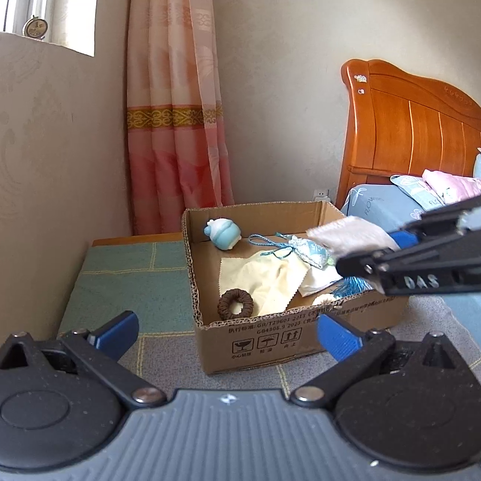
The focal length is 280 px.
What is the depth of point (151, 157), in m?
0.775
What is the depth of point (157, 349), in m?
0.287
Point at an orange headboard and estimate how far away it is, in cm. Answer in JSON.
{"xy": [409, 124], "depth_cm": 105.3}
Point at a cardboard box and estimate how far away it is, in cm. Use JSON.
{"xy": [283, 336], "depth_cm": 25.0}
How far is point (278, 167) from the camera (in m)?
1.272
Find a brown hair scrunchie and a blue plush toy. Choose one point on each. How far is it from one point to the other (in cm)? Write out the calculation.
Brown hair scrunchie: at (240, 296), depth ≈ 32.0 cm
Blue plush toy: at (224, 232), depth ≈ 40.9 cm
Gap in the image plane ≈ 8.2 cm
Depth gap = 40.9 - 32.0 = 8.9 cm
Distance = √(gap in the image plane² + depth gap²) = √(8.2² + 8.9²) = 12.1 cm
